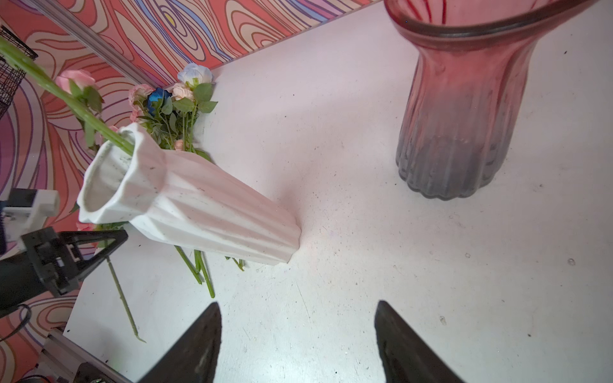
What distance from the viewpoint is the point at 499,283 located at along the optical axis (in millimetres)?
229

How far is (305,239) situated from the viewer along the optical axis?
1.067 feet

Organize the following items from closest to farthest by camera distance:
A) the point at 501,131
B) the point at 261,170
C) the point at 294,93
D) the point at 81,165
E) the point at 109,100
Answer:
1. the point at 501,131
2. the point at 261,170
3. the point at 294,93
4. the point at 81,165
5. the point at 109,100

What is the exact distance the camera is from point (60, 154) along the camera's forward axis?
1.779 ft

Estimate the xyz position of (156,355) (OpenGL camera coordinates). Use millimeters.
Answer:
(-264, -270, -360)

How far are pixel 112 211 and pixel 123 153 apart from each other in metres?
0.060

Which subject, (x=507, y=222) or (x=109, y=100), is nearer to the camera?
(x=507, y=222)

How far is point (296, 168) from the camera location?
37.7cm

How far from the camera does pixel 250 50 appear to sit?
596 mm

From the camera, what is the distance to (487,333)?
0.219 meters

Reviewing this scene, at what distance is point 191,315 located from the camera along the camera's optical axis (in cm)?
36.1

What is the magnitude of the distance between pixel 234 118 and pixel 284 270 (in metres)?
0.353

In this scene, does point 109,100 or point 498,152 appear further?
point 109,100

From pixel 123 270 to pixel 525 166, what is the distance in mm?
733

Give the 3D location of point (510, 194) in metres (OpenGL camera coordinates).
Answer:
(0.223, -0.003, -0.249)

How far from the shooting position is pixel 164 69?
68.9cm

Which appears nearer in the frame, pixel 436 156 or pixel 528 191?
pixel 436 156

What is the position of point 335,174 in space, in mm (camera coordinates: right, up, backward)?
(43, 25, -343)

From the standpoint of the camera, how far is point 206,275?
36.8 centimetres

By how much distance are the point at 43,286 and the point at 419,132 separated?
0.471m

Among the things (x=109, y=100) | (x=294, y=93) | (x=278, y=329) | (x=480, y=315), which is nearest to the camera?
(x=480, y=315)

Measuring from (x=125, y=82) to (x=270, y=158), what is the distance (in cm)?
66.9

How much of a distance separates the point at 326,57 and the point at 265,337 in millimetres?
482
